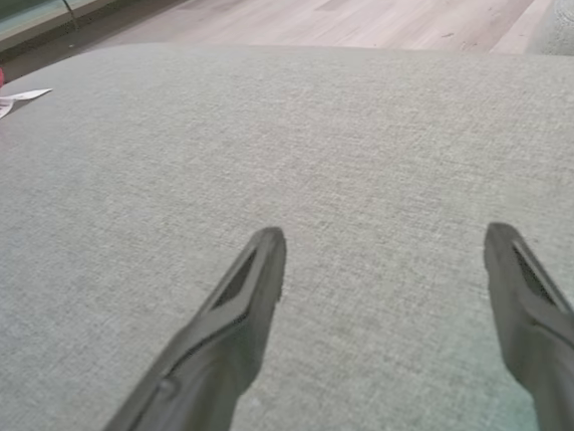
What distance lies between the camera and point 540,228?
0.136 metres

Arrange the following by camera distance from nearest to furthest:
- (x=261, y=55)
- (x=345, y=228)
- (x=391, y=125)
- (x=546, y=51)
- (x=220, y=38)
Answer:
(x=345, y=228), (x=391, y=125), (x=261, y=55), (x=546, y=51), (x=220, y=38)

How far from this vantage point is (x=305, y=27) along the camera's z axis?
155.4 cm

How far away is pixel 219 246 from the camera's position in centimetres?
17.7

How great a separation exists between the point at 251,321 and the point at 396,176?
107 mm

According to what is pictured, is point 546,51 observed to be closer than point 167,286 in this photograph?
No

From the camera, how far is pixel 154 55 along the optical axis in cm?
42.4

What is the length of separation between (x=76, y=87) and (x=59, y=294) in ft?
0.829

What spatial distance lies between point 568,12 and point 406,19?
43.00 inches

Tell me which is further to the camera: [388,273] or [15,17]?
[15,17]

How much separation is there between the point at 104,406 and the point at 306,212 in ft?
0.271

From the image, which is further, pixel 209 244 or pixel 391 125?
pixel 391 125

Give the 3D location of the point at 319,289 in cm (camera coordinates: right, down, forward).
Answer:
(1.0, 2.2, 14.5)

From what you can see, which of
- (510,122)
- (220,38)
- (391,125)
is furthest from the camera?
(220,38)

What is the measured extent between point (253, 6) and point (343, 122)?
5.987 feet

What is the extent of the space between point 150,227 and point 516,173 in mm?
137

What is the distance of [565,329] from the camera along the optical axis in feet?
0.233

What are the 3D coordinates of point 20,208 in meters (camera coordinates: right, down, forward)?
(-0.119, -0.003, 0.246)

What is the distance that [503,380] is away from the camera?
0.346 feet

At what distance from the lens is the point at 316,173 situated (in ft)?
0.639

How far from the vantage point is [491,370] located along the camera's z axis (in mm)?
108

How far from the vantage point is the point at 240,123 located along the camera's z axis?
25.4 centimetres

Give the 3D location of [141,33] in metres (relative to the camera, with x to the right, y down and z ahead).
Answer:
(-0.529, -0.675, 1.934)
